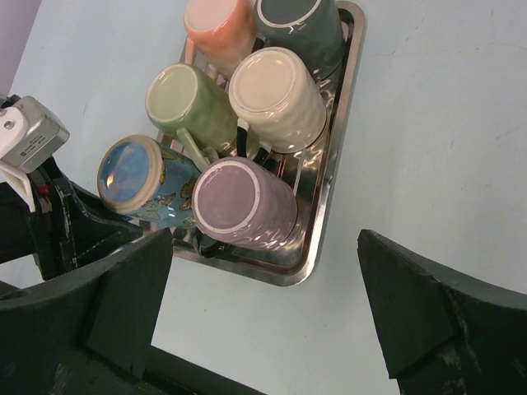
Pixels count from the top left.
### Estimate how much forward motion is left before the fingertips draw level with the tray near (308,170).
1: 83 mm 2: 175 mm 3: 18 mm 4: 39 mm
2

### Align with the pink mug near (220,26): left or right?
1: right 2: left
2

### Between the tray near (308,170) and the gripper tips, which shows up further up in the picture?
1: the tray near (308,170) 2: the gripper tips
1

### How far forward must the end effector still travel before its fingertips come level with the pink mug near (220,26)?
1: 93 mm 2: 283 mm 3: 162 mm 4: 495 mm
2

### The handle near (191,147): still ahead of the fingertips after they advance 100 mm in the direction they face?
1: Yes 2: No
1

